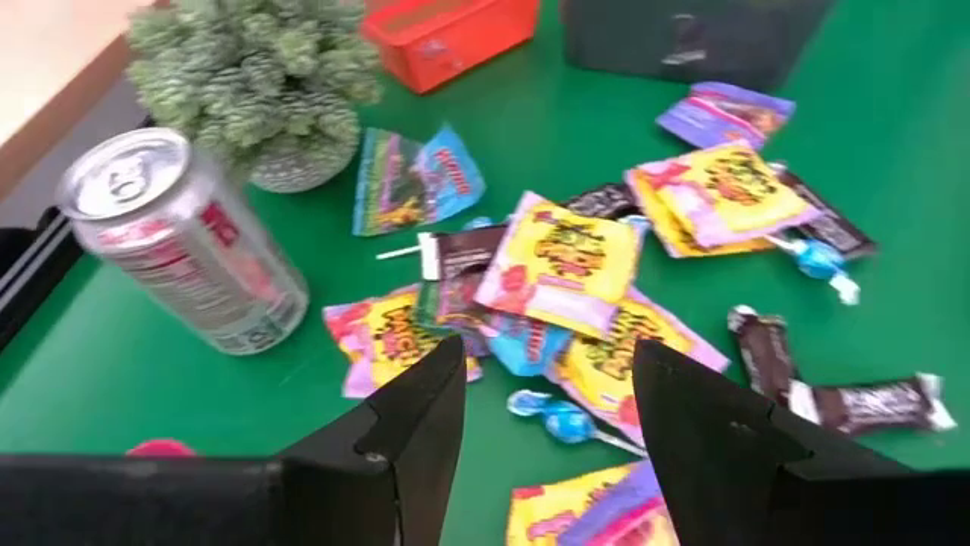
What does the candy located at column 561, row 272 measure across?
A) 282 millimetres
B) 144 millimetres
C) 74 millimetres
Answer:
C
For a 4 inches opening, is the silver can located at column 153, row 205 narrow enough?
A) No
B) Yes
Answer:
B
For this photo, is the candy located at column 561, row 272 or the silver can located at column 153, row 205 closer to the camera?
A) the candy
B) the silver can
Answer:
B
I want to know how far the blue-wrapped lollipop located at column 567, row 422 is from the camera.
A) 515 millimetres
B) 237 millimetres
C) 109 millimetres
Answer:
B
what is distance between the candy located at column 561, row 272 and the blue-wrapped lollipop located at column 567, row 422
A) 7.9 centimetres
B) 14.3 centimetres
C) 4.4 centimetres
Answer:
A
